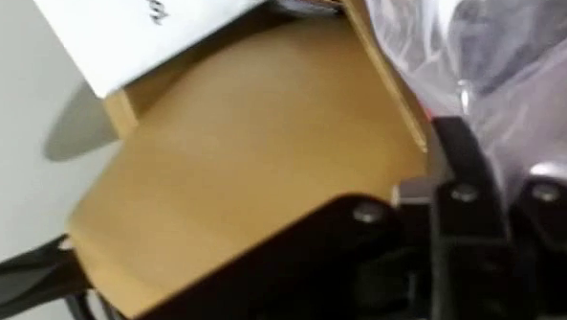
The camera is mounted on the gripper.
At what distance from the camera does pixel (x=224, y=45) appear (centimeters)?
approx. 110.1 cm
Please compute the straight-line distance between pixel (x=141, y=109) and pixel (x=224, y=45). Report lengths in centimeters.
approx. 16.5 cm
I'd like the distance from the camera to pixel (x=208, y=193). Report lengths in centimeters.
approx. 77.6 cm
How far is pixel (x=231, y=96) located from pixel (x=318, y=56) (centimeters)?
approx. 12.6 cm
Taking depth into account, what's the distance between pixel (x=228, y=156) and pixel (x=208, y=193) (centimeters)?
approx. 5.8 cm
Which of the two, pixel (x=443, y=185) or pixel (x=231, y=96), is further from the camera?
pixel (x=231, y=96)
Depth of pixel (x=318, y=56) from the viewer (centimeters)?
approx. 91.2 cm
